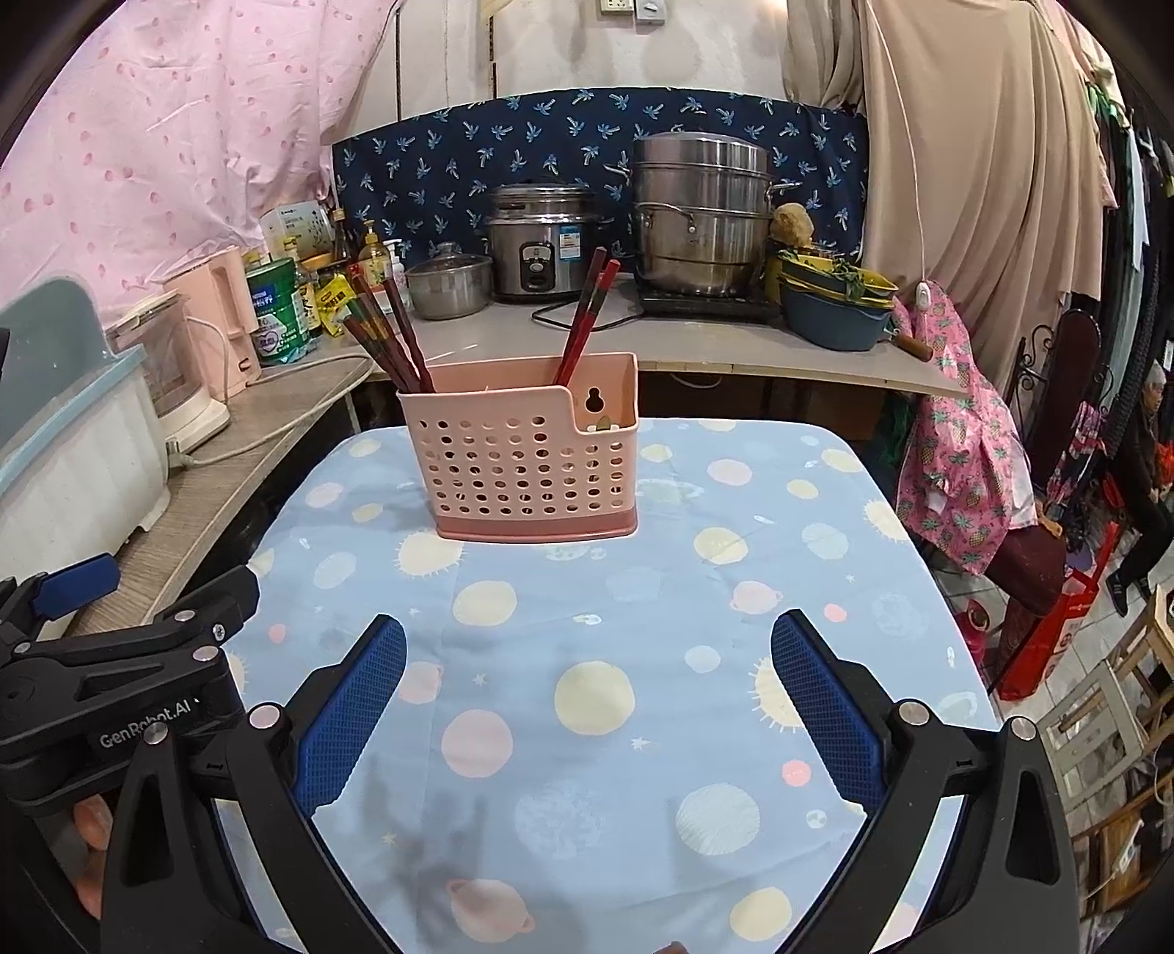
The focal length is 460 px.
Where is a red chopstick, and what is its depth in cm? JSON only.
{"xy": [585, 326], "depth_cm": 28.8}
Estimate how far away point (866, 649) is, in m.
0.28
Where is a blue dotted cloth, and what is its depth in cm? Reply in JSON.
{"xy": [588, 763], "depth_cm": 24.0}
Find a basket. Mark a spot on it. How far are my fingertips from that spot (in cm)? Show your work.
Where the fingertips would meet: at (593, 618), depth ≈ 12.9 cm
Basket: at (507, 452), depth ≈ 34.5 cm
Forward = object depth - fingertip depth = 34.5 - 12.9 = 21.6 cm
Right of the fingertips ≈ -6.5 cm
Down from the fingertips ≈ -6.8 cm
Straight-line distance = √(forward² + right² + down²) = √(21.6² + (-6.5)² + (-6.8)²) = 23.6 cm
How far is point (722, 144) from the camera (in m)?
0.59
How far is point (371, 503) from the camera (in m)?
0.45
